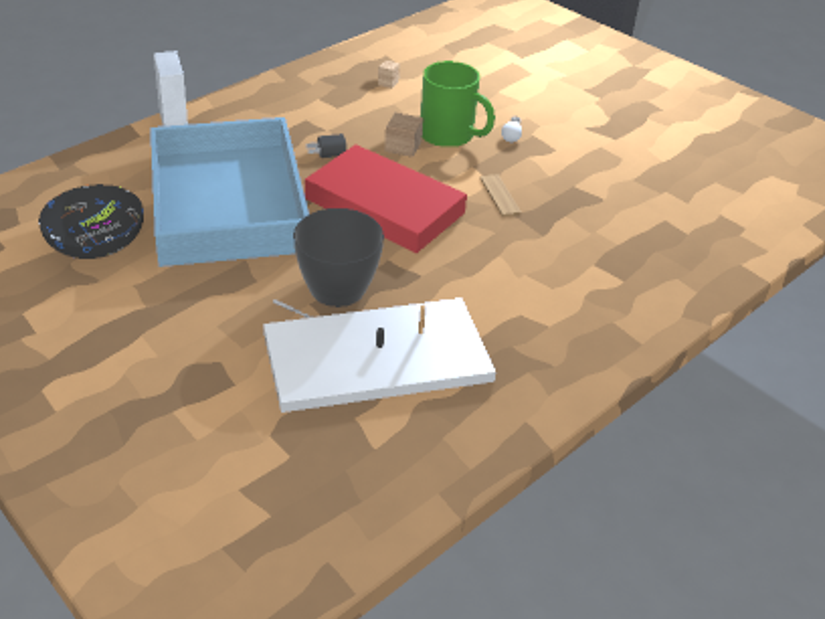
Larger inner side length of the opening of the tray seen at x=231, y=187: 20.9cm
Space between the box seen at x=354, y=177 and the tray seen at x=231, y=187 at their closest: 0.7cm
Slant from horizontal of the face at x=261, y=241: 90 deg
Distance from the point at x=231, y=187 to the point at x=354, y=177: 15.1cm
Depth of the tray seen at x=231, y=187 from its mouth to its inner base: 3.9cm
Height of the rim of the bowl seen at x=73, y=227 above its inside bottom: 3.3cm
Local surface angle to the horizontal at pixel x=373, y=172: 0 deg
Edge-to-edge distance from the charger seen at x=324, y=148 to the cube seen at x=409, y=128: 5.1cm
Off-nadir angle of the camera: 48 deg
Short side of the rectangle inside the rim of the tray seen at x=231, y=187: 15.9cm
